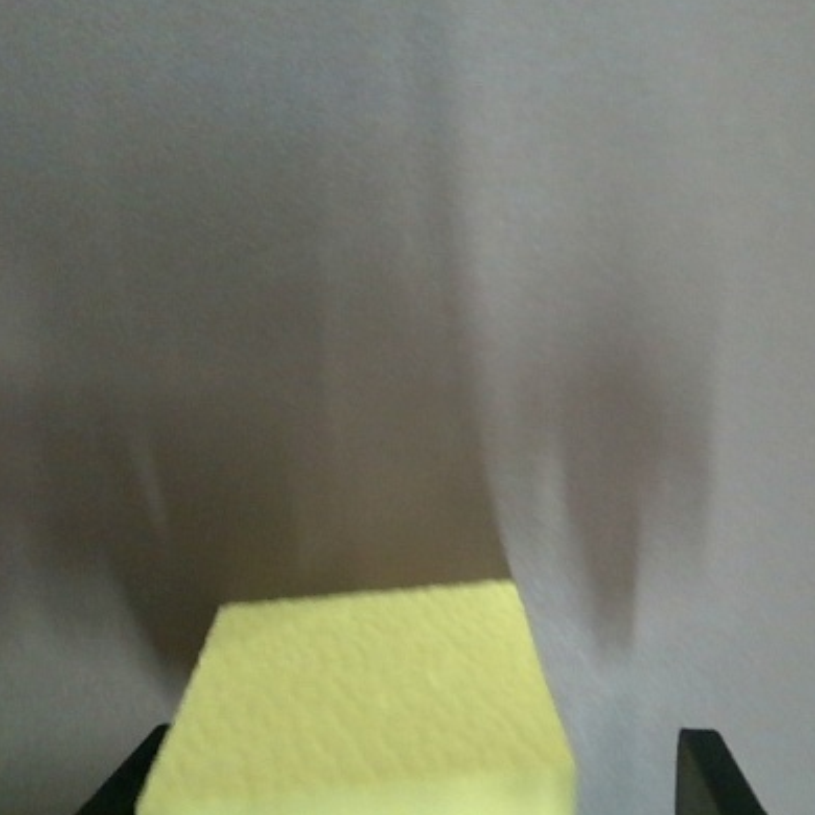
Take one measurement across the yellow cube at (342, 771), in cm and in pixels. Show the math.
Real span: about 5.8 cm
Edge pixels: (153, 771), (573, 771)
Apparent span = 573 - 153 = 420 px
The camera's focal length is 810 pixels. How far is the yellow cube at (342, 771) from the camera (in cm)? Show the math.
Depth = focal length * real span / apparent span = 810 * 5.8 / 420 = 11.2 cm
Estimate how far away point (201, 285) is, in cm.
14.4
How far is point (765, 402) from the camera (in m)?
0.161
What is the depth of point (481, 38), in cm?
13.7
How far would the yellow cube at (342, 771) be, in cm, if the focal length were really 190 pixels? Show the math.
Depth = focal length * real span / apparent span = 190 * 5.8 / 420 = 2.6 cm
